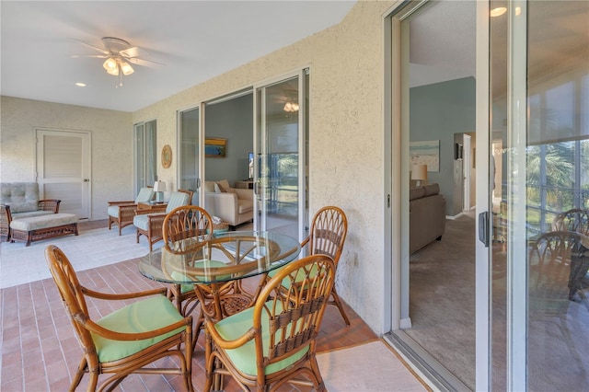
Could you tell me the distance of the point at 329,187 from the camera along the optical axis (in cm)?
274

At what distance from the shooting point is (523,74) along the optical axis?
1.14 meters

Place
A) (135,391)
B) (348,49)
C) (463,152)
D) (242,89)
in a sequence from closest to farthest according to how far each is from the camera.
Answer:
(135,391) → (348,49) → (242,89) → (463,152)

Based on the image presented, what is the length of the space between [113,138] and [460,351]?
25.4ft

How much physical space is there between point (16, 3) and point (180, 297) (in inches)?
112

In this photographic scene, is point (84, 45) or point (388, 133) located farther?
point (84, 45)

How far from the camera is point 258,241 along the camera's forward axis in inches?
93.8

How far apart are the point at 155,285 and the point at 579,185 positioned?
331 centimetres

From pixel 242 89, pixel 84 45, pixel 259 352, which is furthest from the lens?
pixel 242 89

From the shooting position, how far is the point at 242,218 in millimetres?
5605

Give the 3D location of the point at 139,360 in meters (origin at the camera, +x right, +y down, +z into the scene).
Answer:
(-0.71, 0.75, 1.31)

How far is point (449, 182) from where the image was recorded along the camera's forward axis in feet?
21.4

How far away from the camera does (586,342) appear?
52.2 inches

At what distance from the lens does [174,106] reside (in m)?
5.41

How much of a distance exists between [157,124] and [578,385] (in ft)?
21.9

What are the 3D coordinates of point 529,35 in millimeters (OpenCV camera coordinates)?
(921, -629, 1123)

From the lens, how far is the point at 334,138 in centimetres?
262

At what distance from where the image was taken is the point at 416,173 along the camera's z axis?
5.59 metres

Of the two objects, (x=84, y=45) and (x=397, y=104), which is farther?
(x=84, y=45)

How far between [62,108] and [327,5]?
21.2 feet

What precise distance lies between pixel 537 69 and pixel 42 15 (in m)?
3.73

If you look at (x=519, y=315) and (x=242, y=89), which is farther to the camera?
(x=242, y=89)

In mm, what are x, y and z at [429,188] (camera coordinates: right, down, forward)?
(2059, -119, 4379)
